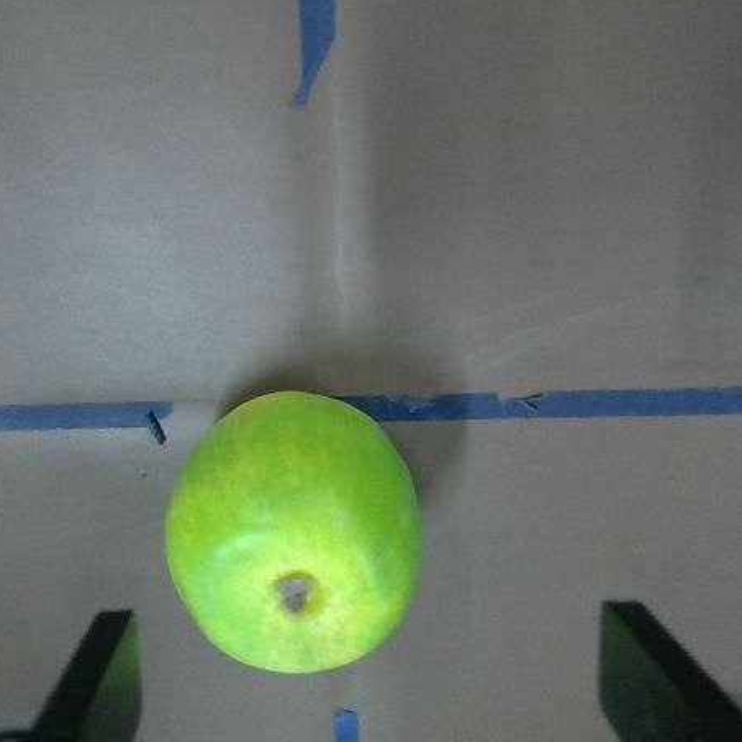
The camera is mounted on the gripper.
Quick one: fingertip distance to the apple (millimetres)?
44 mm
